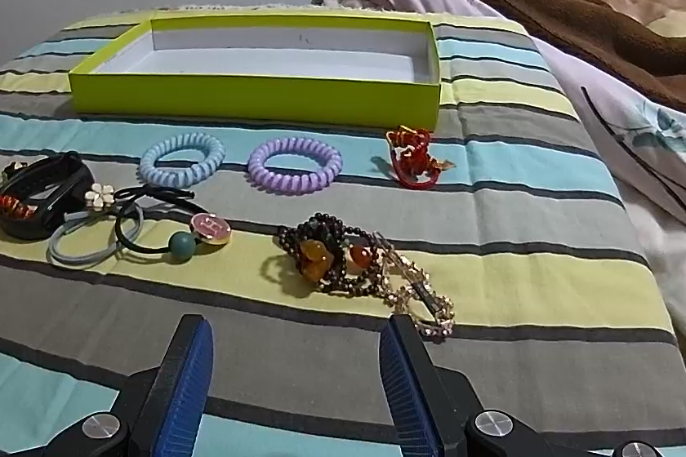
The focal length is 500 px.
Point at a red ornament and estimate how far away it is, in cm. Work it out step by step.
Pixel: (415, 158)
Endpoints: (395, 130), (434, 185)
Apparent size = sqrt((434 - 395)**2 + (185 - 130)**2) = 67 px
Actual size ~ 3.9 cm
Distance = focal length * actual size / apparent size = 500 * 3.9 / 67 = 29.1 cm
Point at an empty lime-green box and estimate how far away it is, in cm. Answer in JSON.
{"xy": [256, 93], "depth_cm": 33.4}
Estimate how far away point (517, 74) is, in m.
0.40
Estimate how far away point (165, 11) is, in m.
0.61
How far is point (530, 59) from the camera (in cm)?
43.7
